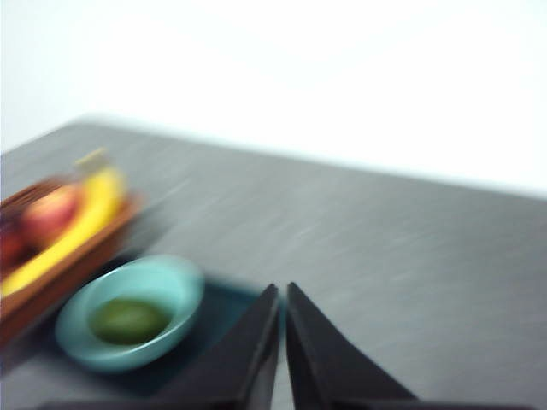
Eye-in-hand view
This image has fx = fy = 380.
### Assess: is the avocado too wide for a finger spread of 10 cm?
Nope.

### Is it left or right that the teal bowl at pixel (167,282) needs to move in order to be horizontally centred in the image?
Right.

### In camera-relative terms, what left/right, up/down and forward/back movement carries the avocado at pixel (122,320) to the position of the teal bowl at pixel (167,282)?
Right by 3.1 cm; up by 2.9 cm; forward by 4.8 cm.

